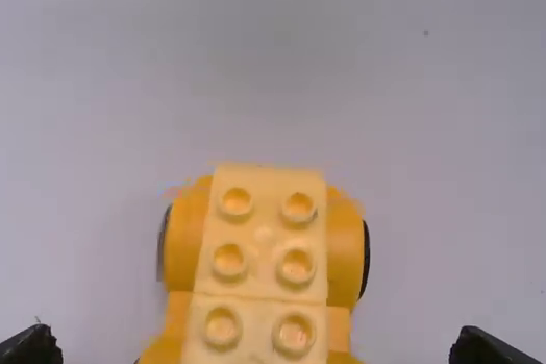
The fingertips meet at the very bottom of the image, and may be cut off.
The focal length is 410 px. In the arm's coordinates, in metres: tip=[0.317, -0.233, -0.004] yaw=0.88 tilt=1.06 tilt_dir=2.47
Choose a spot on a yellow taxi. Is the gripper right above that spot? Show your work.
Yellow taxi: pixel (262, 262)
Going straight down, the gripper lands at: (251, 349)
Error right in the image ≈ 0.003 m
Error up in the image ≈ 0.020 m
Image right, in the arm's axes = (cos(yaw), sin(yaw)) = (cos(0.88), sin(0.88)) = (0.637, 0.771)
Image up, in the arm's axes = (-sin(yaw), cos(yaw)) = (-0.771, 0.637)
Move = error right × image right + error up × image up = 0.003 × (0.637, 0.771) + 0.020 × (-0.771, 0.637) = (-0.014, 0.015) m
Target = tip + move = (0.317, -0.233) + (-0.014, 0.015) = (0.303, -0.218) m
Distance to move = √((-0.014)² + 0.015²) = 0.021 m
Lined up (within 0.02 m)? 0.021 ≥ 0.02, so no
